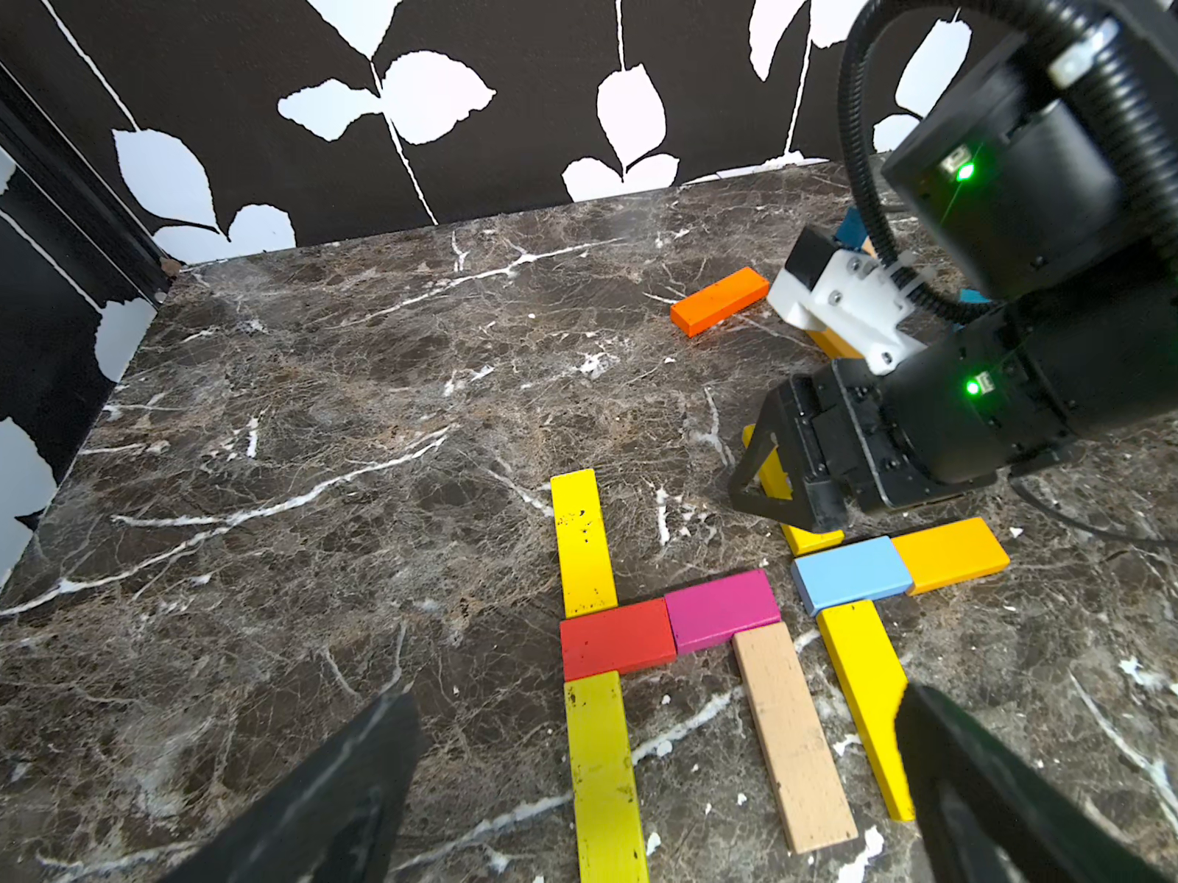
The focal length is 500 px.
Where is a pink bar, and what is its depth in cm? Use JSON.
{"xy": [718, 608], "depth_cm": 27.5}
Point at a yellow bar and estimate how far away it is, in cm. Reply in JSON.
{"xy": [600, 756], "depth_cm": 23.7}
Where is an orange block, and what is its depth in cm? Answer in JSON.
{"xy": [723, 299], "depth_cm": 43.3}
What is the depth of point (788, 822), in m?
0.219
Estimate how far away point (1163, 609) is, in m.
0.281
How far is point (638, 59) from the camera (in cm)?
51.4
